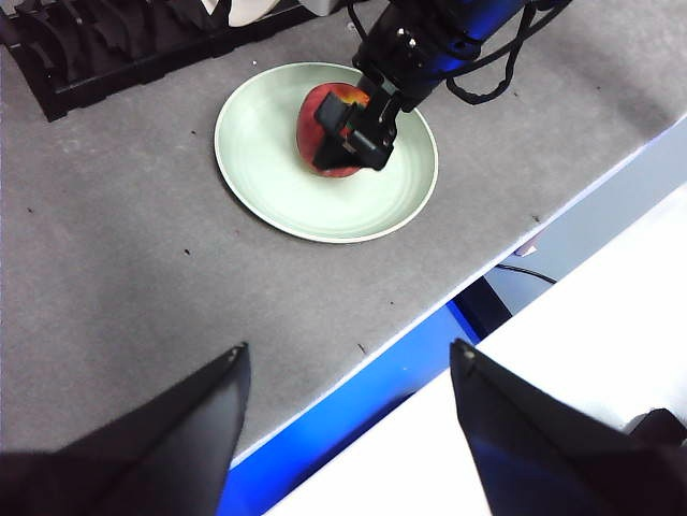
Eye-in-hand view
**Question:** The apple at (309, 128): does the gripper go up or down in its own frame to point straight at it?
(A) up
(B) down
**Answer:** A

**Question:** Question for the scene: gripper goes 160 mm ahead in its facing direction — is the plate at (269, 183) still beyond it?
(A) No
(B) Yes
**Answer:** B

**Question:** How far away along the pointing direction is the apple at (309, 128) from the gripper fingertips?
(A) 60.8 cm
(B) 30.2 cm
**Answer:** B

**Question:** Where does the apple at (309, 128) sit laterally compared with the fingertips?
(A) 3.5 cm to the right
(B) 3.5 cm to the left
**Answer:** B

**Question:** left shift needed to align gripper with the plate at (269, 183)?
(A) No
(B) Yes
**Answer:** B

